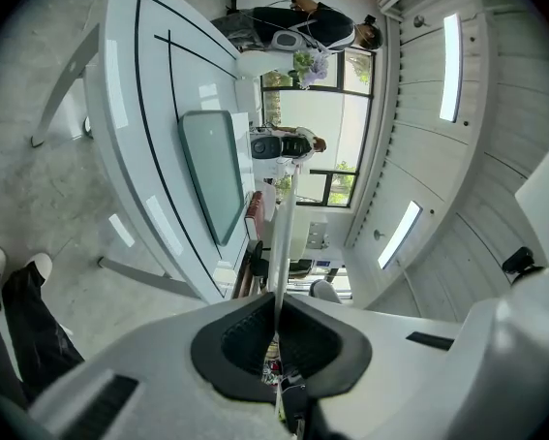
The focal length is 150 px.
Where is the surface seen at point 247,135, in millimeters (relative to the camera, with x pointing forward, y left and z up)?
(610, 124, 388)

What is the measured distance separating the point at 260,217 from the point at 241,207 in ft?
0.71

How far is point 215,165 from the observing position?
14.26 inches

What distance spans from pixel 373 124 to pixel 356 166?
1.01 m

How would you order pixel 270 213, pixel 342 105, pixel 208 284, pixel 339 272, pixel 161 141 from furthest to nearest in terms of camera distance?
pixel 339 272 → pixel 342 105 → pixel 270 213 → pixel 208 284 → pixel 161 141

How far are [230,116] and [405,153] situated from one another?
2.90 metres

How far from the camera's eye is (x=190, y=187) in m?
0.27

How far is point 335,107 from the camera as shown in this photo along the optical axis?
239.4 centimetres

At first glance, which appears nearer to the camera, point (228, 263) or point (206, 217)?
point (206, 217)

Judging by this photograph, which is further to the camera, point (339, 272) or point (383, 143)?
point (339, 272)

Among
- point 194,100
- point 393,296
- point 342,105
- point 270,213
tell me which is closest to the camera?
point 194,100

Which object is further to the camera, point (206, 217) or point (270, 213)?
point (270, 213)

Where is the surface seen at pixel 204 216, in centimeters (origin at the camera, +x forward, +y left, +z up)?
(33.2, 16.8, 0.8)

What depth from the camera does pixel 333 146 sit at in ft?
9.53

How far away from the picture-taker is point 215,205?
0.38 meters

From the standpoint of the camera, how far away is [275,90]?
2.29 metres

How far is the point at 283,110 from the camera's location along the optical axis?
8.400 feet

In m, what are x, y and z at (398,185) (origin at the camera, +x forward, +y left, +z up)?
(2.124, -2.216, 0.624)

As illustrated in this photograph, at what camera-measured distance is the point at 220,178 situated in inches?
15.55

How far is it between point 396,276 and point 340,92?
3457 mm

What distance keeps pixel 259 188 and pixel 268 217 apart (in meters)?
0.33

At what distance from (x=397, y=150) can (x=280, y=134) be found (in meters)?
2.18

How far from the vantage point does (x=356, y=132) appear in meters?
2.64
